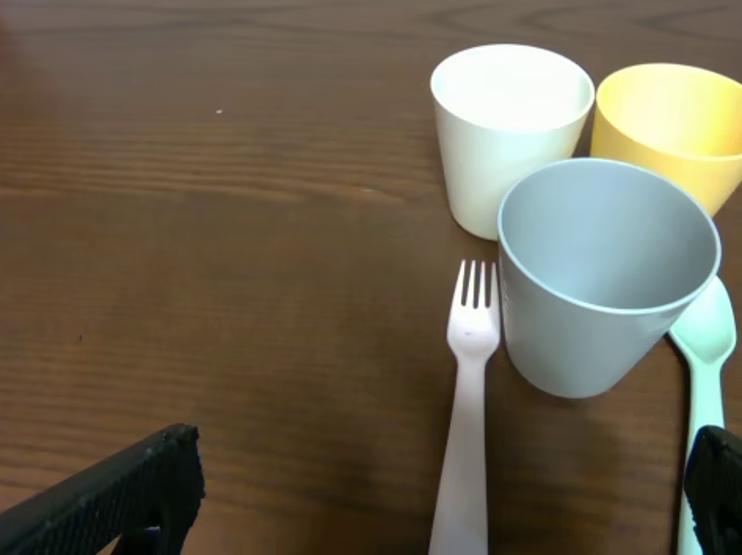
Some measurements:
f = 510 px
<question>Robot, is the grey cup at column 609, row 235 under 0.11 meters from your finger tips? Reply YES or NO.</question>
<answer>NO</answer>
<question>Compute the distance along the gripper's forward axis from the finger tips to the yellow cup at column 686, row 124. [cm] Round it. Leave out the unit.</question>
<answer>20</answer>
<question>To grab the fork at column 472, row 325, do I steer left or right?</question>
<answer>right</answer>
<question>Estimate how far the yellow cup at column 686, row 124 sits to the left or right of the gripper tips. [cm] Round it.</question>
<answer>right by 13</answer>
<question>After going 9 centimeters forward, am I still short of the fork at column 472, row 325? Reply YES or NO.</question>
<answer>YES</answer>
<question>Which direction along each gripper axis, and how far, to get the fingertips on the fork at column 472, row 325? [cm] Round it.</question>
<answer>right by 2 / down by 6 / forward by 14</answer>
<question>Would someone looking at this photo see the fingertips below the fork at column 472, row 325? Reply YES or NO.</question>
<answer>YES</answer>
